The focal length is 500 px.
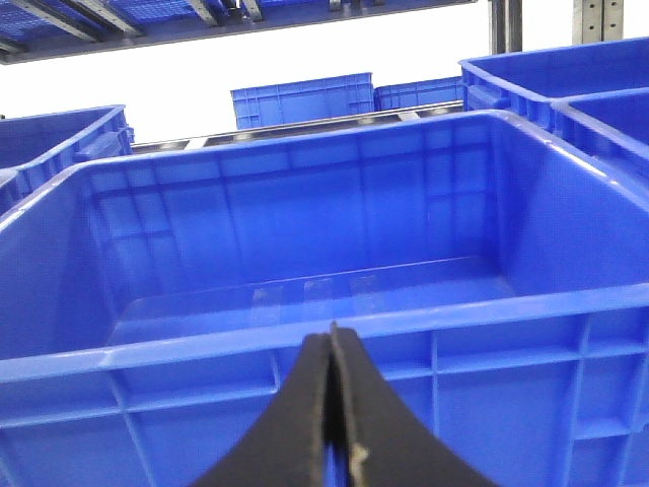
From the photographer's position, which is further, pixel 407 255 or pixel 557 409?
pixel 407 255

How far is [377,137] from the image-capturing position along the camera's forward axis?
1.605 ft

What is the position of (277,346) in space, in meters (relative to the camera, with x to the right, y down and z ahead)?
(-0.018, 0.048, 0.209)

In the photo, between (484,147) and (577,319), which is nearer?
(577,319)

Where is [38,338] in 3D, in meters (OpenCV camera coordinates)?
(-0.215, 0.081, 0.382)

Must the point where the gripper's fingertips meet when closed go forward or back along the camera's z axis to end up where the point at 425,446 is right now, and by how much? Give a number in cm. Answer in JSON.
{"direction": "back", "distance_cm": 4.7}

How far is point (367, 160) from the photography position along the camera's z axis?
0.498m

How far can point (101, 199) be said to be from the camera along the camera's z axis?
0.502 metres

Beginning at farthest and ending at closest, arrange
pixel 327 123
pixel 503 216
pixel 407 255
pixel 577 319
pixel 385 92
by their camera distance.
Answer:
pixel 385 92
pixel 327 123
pixel 407 255
pixel 503 216
pixel 577 319

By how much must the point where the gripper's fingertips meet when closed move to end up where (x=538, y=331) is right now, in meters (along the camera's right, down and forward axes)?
(0.090, 0.010, 0.097)

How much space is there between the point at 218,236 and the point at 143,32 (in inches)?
69.78

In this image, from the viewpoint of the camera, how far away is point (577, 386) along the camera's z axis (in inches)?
8.83

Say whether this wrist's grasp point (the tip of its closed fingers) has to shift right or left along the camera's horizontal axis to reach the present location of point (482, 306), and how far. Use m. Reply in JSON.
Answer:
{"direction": "right", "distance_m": 0.065}

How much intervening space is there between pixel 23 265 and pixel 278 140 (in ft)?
0.793

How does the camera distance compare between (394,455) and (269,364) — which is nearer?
(394,455)

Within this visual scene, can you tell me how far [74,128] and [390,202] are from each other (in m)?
0.557

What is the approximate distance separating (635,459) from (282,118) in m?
1.379

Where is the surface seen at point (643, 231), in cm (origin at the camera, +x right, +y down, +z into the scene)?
(17.7, 0.0, 27.8)

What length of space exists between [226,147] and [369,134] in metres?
0.140

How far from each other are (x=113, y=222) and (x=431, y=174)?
0.329 metres

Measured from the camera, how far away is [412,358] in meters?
0.218

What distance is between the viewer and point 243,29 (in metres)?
1.989

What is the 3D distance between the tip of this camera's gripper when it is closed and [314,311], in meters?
0.384

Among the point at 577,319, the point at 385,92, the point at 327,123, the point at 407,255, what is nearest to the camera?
the point at 577,319

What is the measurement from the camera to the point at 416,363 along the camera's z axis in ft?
0.718

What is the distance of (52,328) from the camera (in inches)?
15.85

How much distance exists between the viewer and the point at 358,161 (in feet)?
1.634
